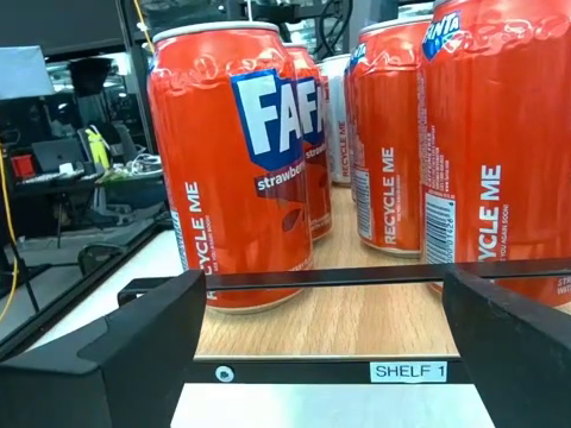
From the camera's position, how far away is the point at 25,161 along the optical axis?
2.596 metres

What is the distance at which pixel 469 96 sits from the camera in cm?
13.1

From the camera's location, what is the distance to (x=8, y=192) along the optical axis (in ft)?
7.633

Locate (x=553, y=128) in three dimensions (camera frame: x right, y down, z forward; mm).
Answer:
(89, -28, 127)

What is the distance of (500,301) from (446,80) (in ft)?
0.285

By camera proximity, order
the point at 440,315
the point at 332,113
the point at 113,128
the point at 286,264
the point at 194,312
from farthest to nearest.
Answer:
1. the point at 113,128
2. the point at 332,113
3. the point at 286,264
4. the point at 440,315
5. the point at 194,312

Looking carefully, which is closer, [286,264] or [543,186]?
[543,186]

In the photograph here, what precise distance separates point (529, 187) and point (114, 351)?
0.138 meters

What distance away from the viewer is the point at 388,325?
0.496 ft

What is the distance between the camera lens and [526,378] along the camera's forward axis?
72mm

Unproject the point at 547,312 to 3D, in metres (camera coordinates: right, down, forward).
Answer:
(0.052, 0.019, 0.075)

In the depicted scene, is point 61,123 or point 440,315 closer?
point 440,315

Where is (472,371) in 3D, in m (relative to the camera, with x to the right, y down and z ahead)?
(0.045, 0.038, 0.091)

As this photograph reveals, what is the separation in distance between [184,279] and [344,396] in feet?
0.886

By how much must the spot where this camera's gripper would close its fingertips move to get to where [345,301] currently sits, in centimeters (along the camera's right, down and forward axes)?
(1.7, 1.9, 6.3)

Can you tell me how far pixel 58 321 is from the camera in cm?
48.1

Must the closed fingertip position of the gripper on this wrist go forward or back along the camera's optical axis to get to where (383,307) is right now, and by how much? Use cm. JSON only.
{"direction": "forward", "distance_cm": 5.5}

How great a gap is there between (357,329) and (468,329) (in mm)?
63

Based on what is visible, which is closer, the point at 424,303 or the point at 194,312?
the point at 194,312

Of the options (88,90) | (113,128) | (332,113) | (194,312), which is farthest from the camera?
(88,90)

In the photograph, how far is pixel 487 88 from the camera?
0.417ft

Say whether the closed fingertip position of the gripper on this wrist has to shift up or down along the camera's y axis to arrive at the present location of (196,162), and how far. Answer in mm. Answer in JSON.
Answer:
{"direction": "up", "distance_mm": 41}

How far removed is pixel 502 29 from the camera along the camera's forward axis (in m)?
0.121

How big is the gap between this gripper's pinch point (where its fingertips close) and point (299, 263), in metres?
0.074

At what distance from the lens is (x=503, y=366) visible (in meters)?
0.079

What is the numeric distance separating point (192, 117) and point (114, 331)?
0.098 m

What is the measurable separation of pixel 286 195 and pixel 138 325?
0.105 m
